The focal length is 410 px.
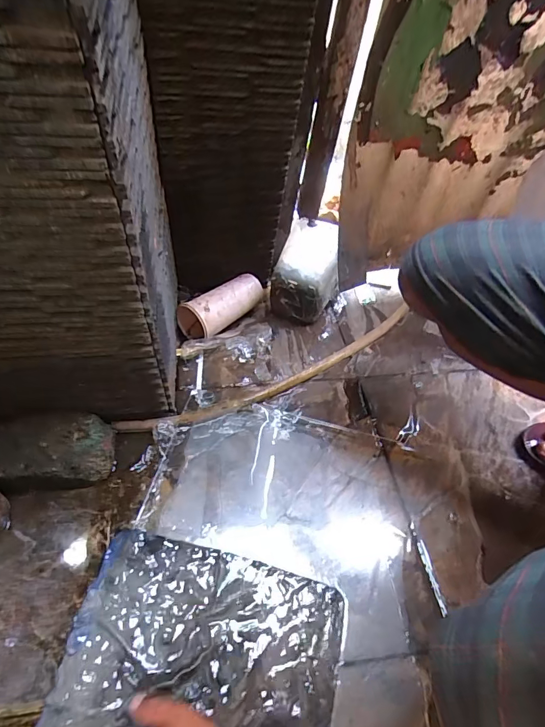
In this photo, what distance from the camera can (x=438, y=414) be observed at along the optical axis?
693 millimetres

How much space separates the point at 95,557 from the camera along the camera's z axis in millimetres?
490

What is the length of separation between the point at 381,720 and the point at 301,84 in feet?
2.47

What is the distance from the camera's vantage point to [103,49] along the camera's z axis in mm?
279

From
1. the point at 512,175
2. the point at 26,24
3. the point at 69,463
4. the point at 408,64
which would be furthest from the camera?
the point at 512,175

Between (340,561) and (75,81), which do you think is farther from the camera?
(340,561)

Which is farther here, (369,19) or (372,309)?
(372,309)

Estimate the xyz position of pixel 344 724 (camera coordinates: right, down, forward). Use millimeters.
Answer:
(75, 380, 413)

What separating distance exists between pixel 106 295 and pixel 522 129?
0.70 meters

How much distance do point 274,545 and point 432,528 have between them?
0.718 feet

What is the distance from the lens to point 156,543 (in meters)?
0.50

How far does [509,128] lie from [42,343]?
0.76 m

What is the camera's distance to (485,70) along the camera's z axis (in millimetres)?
612

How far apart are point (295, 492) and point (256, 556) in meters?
0.10

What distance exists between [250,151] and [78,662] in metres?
0.68

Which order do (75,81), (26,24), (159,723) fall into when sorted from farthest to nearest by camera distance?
(159,723), (75,81), (26,24)

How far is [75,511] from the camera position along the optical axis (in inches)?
20.52

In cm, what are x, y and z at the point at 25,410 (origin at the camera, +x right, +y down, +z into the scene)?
(-33.7, 6.5, 53.3)

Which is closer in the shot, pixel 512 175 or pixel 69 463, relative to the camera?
pixel 69 463

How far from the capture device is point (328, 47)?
0.57 metres

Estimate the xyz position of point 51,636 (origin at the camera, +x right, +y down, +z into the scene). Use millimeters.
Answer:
(-250, 309, 429)

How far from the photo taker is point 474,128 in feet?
2.25

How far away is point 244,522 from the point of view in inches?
21.12
